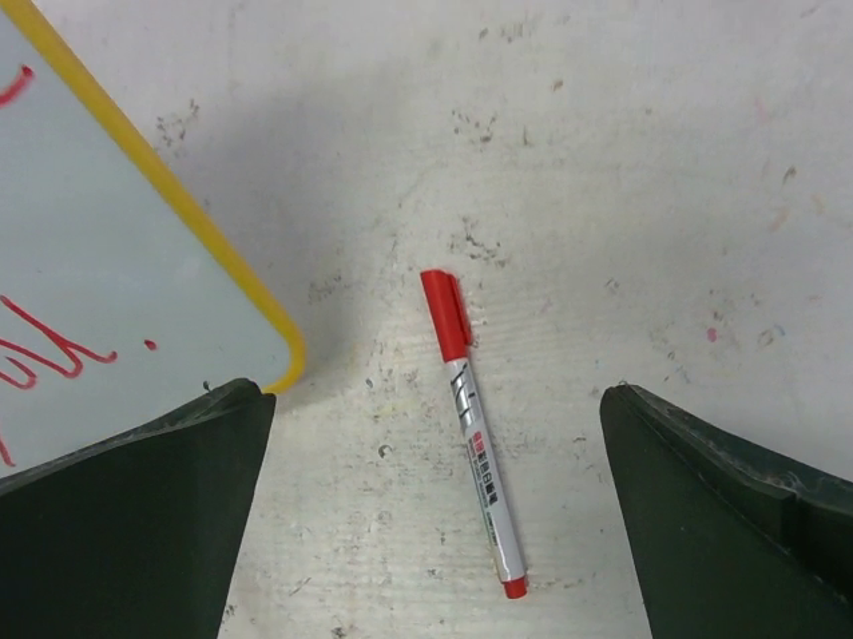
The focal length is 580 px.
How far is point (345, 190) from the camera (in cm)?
28.2
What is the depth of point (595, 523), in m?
0.238
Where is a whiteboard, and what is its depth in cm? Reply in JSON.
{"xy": [43, 241], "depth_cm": 19.2}
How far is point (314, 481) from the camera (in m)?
0.267
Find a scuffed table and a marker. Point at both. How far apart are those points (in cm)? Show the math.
Scuffed table: at (752, 201), depth ~ 24.1 cm
Marker: at (471, 428), depth ~ 24.7 cm
Gap across the image ~ 15.1 cm
Depth gap = 24.7 - 24.1 = 0.6 cm
Total distance = sqrt(gap across the image**2 + depth gap**2) = sqrt(15.1**2 + 0.6**2) = 15.1 cm
